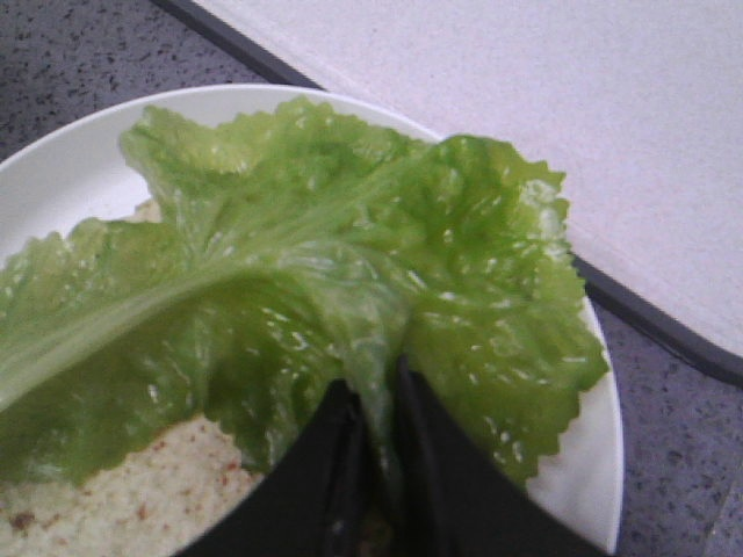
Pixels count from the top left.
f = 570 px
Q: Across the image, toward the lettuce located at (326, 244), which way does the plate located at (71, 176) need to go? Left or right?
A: right
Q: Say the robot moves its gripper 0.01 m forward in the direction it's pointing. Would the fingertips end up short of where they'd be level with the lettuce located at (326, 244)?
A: yes
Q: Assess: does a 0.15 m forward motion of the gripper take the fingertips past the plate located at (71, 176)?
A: yes
